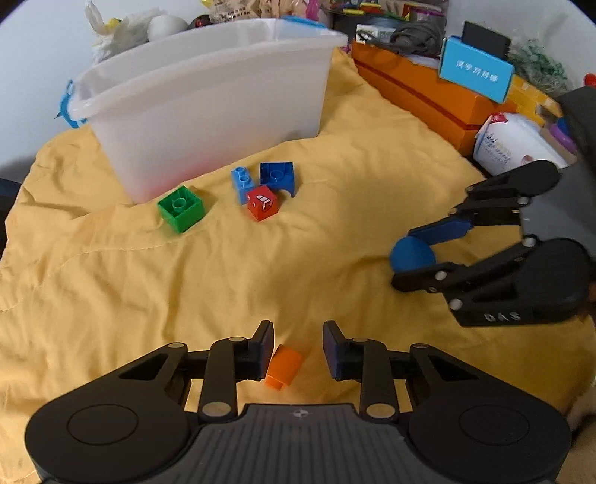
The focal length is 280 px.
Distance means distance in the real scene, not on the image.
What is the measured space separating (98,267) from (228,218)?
13.5 cm

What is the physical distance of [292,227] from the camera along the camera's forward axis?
0.756 ft

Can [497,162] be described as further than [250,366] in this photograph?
Yes

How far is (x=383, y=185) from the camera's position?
262 millimetres

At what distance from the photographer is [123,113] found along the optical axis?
6.73 inches

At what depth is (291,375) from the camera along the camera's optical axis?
0.16 m

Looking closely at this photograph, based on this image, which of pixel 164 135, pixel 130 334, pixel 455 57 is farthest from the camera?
pixel 455 57

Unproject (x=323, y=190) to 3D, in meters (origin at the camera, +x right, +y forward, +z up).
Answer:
(0.024, 0.254, 0.070)

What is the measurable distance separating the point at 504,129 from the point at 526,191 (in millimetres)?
240

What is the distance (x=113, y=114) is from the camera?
0.542ft

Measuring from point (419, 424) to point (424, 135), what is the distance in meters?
0.37

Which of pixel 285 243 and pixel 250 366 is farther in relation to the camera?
pixel 285 243

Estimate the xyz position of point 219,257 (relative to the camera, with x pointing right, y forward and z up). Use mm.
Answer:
(-63, 221, 7)

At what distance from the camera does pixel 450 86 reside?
0.943 ft

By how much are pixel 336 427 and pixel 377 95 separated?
1.564 feet

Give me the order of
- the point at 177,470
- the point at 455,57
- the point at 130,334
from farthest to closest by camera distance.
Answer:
the point at 455,57
the point at 130,334
the point at 177,470

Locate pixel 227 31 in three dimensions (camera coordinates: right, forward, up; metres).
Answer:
(-0.097, 0.275, 0.328)

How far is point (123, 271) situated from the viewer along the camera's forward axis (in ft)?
0.69

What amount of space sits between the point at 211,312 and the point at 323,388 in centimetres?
9.7

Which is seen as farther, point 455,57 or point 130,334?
point 455,57

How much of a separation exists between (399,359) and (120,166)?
267 millimetres

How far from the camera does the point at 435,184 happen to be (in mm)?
269

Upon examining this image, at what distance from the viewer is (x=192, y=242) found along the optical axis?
0.760 ft
